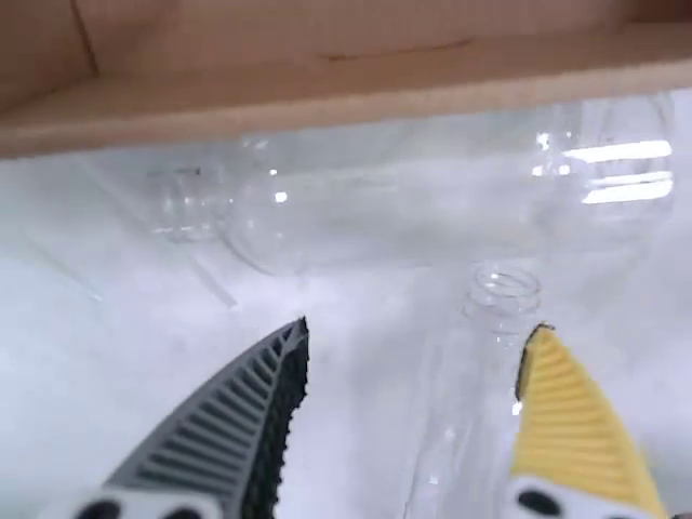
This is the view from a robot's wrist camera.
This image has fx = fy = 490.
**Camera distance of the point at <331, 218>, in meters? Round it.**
Looking through the camera, the point at <331, 218> is about 0.15 m away.

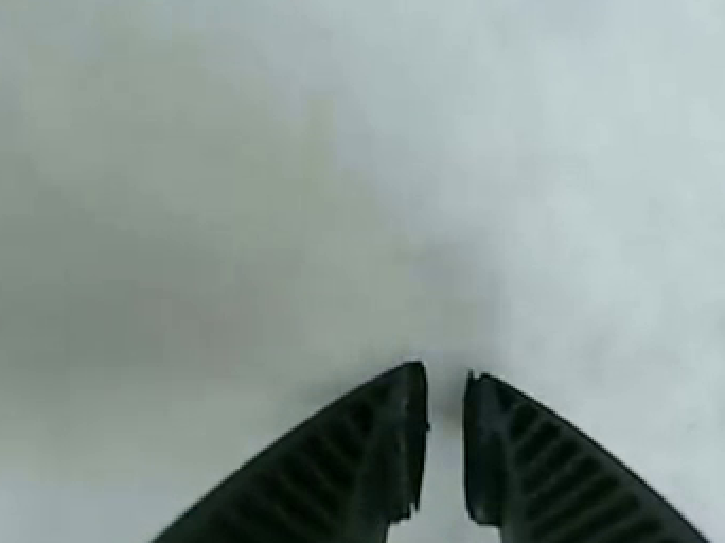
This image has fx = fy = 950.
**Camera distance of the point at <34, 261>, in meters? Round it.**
Looking through the camera, the point at <34, 261> is about 0.15 m away.

